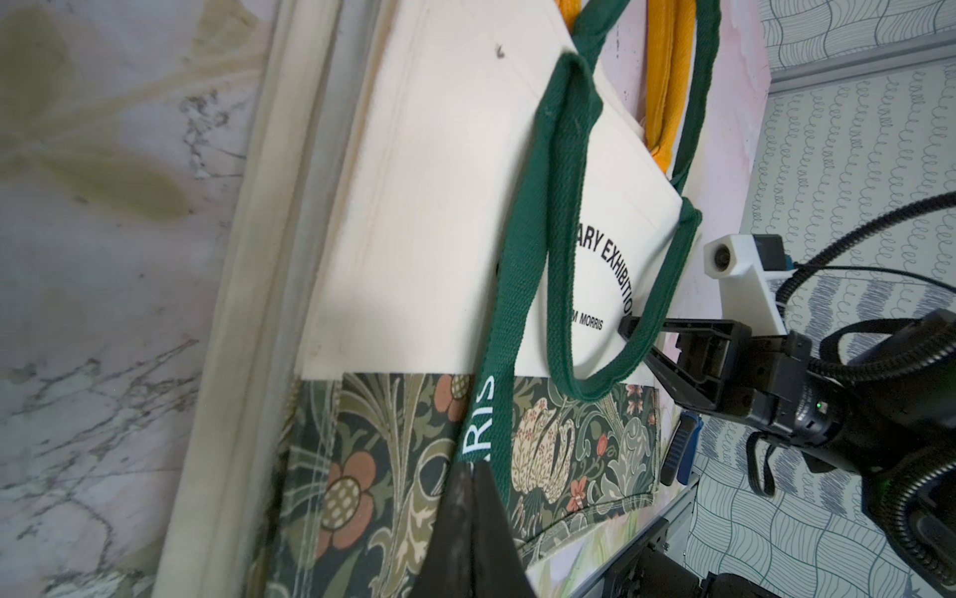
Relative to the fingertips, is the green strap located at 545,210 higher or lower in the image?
In the image, the green strap located at 545,210 appears higher than the fingertips.

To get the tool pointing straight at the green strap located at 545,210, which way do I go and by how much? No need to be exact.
Right: 1 inch / up: 2 inches.

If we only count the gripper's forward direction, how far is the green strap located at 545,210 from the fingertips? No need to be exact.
4 inches.

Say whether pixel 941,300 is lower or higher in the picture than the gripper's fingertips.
In the picture, pixel 941,300 appears higher than the gripper's fingertips.

